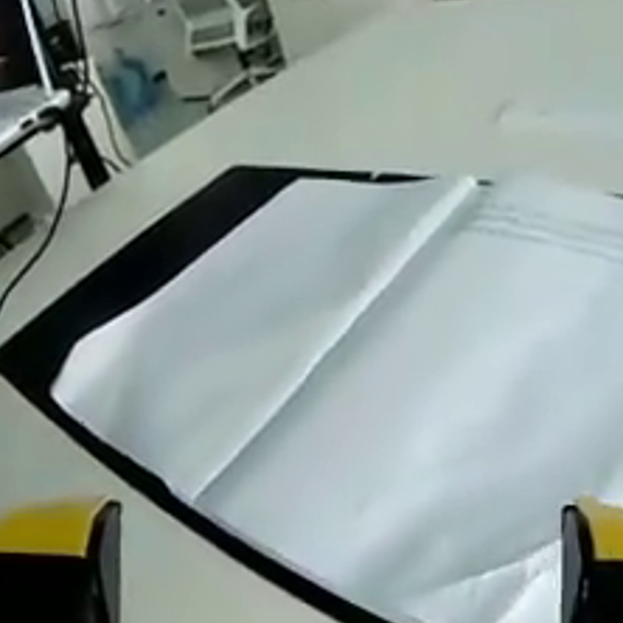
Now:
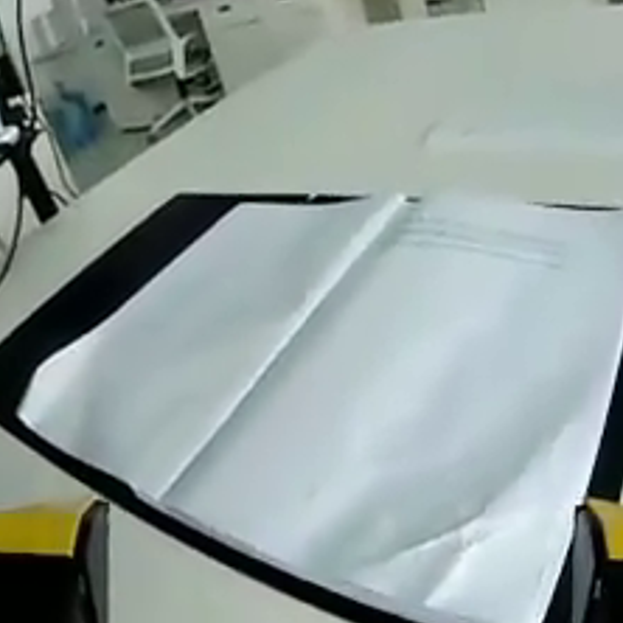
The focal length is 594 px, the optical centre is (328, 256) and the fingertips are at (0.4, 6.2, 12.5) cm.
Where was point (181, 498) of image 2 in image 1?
[218, 500]
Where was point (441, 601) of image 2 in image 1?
out of view
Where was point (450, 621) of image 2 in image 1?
out of view
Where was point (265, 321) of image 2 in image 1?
[322, 306]
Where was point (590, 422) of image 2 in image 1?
out of view
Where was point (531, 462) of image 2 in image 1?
[611, 479]
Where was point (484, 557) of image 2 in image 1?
[549, 590]
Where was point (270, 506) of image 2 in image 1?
[317, 517]
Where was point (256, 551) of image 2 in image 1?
[298, 566]
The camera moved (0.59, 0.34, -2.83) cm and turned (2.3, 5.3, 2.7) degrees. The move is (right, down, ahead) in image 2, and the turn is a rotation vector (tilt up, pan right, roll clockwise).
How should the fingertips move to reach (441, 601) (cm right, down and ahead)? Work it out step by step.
In image 1: out of view, so can't triangulate
Depth: about 18.9 cm
Right of the camera: about 4.2 cm
Down from the camera: about 12.7 cm
Offset = (right, down, depth) - fingertips = (4.2, 12.7, 18.9) - (0.4, 6.2, 12.5) = (3.8, 6.5, 6.4) cm
Between the fingers? no
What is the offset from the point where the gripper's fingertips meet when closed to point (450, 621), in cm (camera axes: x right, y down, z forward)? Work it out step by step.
In image 1: out of view, so can't triangulate
Depth: about 18.6 cm
Right of the camera: about 4.5 cm
Down from the camera: about 13.5 cm
Offset = (right, down, depth) - fingertips = (4.5, 13.5, 18.6) - (0.4, 6.2, 12.5) = (4.1, 7.3, 6.1) cm
Between the fingers? no
